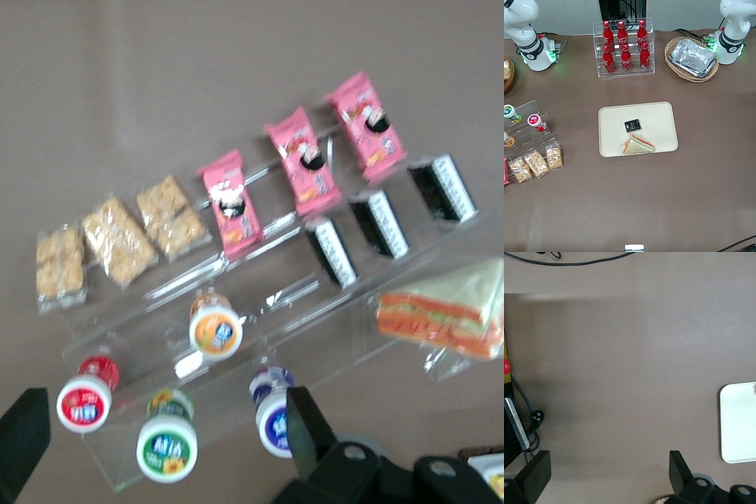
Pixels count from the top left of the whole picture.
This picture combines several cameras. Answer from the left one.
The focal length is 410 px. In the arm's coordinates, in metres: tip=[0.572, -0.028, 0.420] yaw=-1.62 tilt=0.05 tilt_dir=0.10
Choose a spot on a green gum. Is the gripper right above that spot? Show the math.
Green gum: at (168, 446)
Spot straight below the gripper: (194, 267)
Gap right in the picture ~ -0.022 m
Gap up in the picture ~ -0.136 m
Picture right, in the arm's axes = (cos(yaw), sin(yaw)) = (cos(-1.62), sin(-1.62)) = (-0.049, -0.999)
Picture up, in the arm's axes = (-sin(yaw), cos(yaw)) = (0.999, -0.049)
Move = gap right * picture right + gap up * picture up = -0.022 * (-0.049, -0.999) + (-0.136) * (0.999, -0.049) = (-0.135, 0.029) m
Target = tip + move = (0.572, -0.028) + (-0.135, 0.029) = (0.437, 0.001) m
Distance to move = sqrt((-0.135)**2 + 0.029**2) = 0.138 m
Lined up (within 0.02 m)? 0.138 >= 0.02, so no
